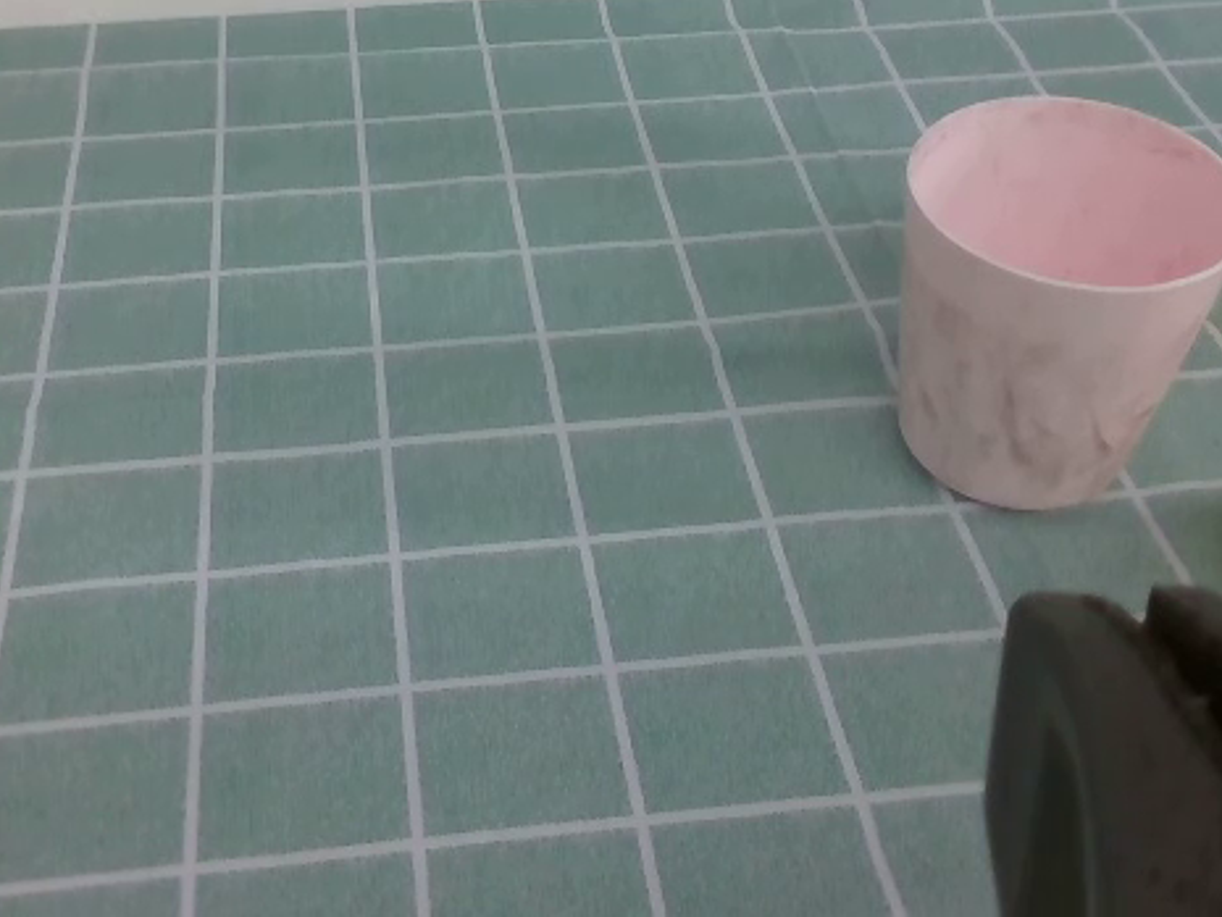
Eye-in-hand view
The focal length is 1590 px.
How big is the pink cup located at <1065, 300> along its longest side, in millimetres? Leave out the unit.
105
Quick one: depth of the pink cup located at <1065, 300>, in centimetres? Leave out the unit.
36.9
